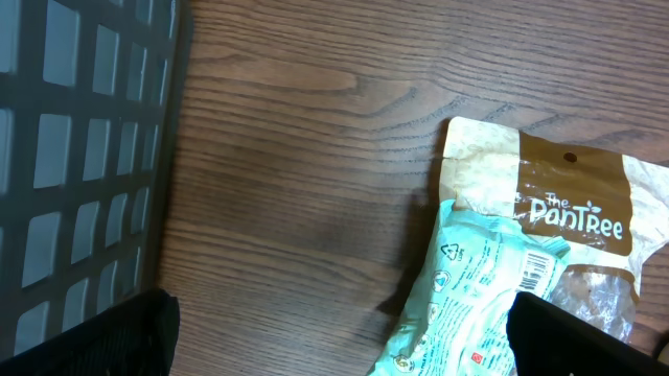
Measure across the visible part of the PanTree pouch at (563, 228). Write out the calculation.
Real span ≈ 12.9 cm
Edges: (439, 189), (649, 255)
Apparent span = √((649 - 439)² + (255 - 189)²) = 220 px
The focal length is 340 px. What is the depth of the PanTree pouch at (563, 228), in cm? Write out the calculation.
Depth = focal length · real span / apparent span = 340 · 12.9 / 220 = 19.9 cm
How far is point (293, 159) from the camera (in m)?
0.234
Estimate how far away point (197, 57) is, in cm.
23.1
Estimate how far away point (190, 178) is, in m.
0.240
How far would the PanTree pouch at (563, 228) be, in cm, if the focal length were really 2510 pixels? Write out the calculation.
Depth = focal length · real span / apparent span = 2510 · 12.9 / 220 = 147.2 cm
